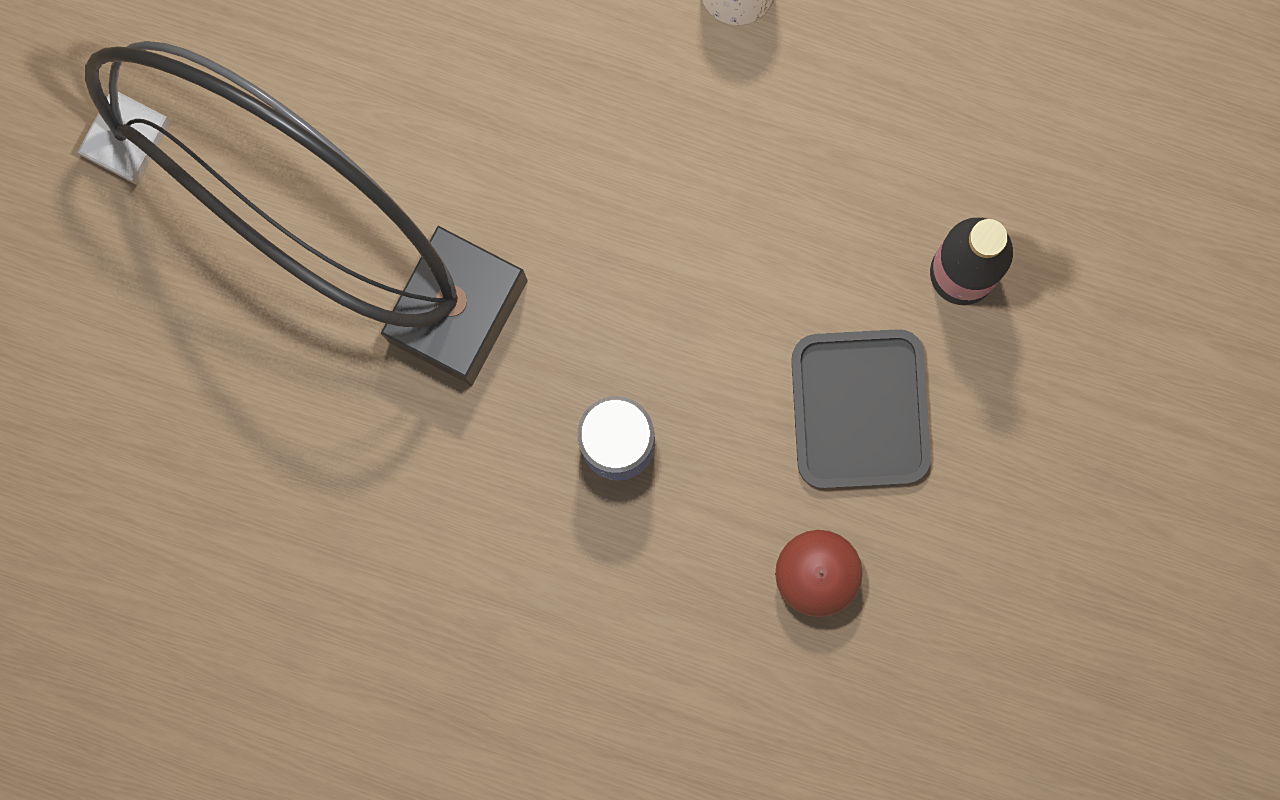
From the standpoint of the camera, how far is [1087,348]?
276.1 cm

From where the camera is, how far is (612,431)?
8.654 feet

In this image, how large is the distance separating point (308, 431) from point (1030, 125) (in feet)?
2.32

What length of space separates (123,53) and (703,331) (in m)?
0.58

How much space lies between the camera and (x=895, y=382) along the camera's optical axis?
2.76 metres

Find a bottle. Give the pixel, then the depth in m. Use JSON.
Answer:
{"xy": [971, 260], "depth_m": 2.589}

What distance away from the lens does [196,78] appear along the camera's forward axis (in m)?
2.49

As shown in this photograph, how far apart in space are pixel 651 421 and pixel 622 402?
0.03 m

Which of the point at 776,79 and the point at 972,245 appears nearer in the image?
the point at 972,245

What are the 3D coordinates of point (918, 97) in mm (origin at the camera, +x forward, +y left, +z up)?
(2782, -251, 273)

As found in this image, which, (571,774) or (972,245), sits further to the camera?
(571,774)

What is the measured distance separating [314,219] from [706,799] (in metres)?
0.63

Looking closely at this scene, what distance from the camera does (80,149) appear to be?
275.9cm

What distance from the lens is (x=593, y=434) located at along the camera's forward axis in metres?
2.64

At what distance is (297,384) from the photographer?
9.079 ft

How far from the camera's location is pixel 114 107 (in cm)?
271.0

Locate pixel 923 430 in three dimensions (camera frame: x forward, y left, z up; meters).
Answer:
(2.741, -0.252, -0.027)
